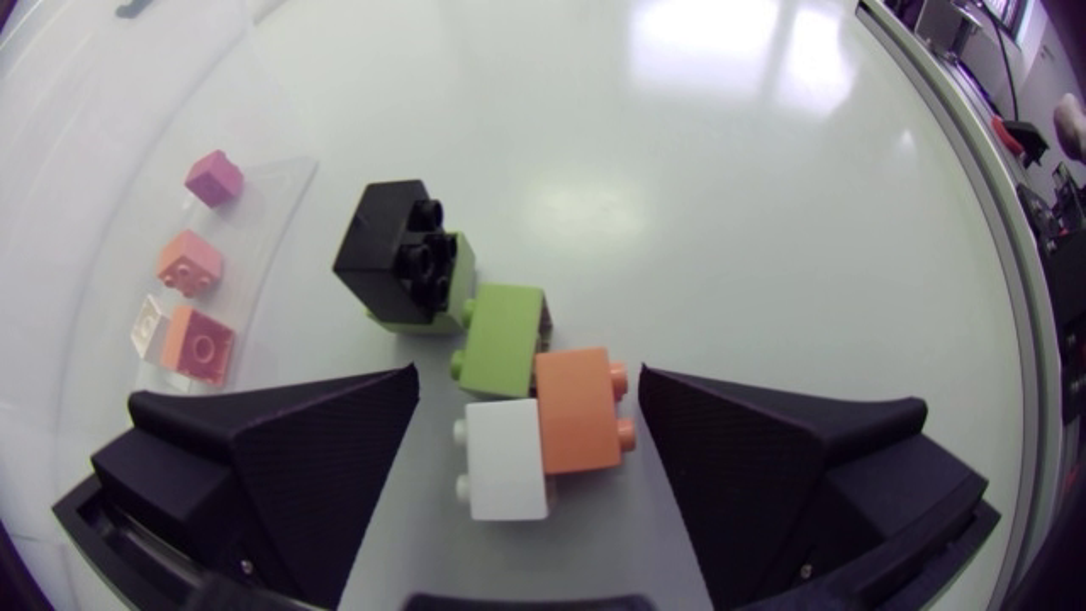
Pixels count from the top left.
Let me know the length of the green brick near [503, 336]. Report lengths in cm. 3.1 centimeters.
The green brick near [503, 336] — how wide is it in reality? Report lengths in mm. 21 millimeters.
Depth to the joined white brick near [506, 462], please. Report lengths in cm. 8.8 centimeters.
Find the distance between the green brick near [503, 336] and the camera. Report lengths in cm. 10.3 centimeters.
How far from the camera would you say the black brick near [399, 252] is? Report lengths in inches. 3.7 inches.
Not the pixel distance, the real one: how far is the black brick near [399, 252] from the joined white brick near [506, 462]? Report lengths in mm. 60 millimeters.
